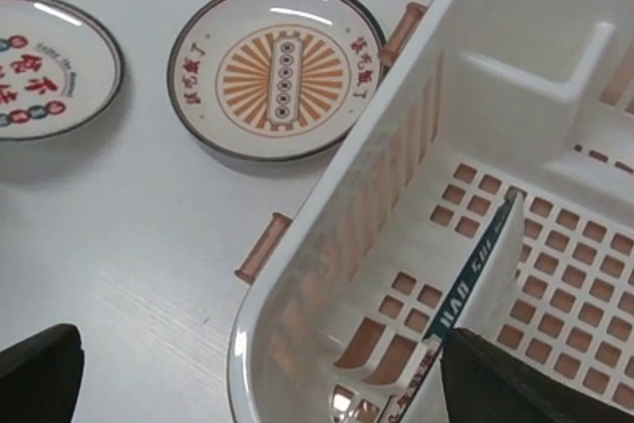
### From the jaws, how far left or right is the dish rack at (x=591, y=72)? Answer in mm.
216 millimeters right.

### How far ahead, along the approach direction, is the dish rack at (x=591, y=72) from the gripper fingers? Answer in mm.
295 millimeters.

